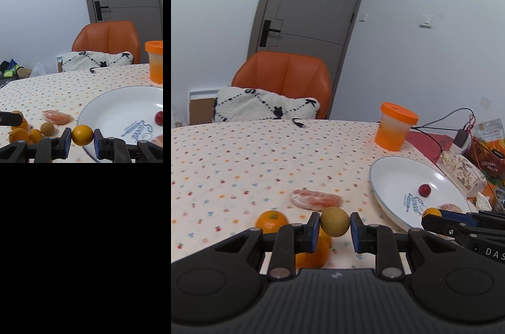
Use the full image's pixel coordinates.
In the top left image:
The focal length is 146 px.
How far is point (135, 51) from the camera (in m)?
0.773
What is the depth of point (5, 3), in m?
1.457
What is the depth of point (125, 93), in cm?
29.3
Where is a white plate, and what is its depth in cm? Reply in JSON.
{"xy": [118, 108], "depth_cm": 28.4}
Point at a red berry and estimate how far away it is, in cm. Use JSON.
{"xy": [161, 118], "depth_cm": 22.2}
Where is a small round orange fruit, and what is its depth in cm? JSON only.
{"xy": [82, 135], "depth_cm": 12.6}
